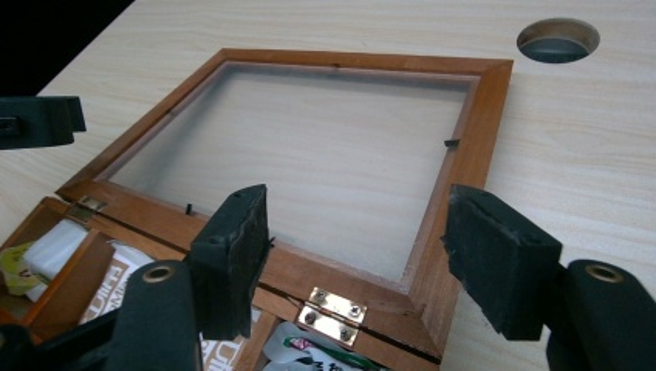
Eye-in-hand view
From the lens, point (x=222, y=328) is about 2.8 inches away.
From the lens, point (x=229, y=326) is about 2.8 inches away.
From the lens, point (x=520, y=146) is about 8.0 inches away.
From the lens, point (x=519, y=73) is about 9.2 inches away.
From the lens, point (x=64, y=209) is about 8.3 inches away.
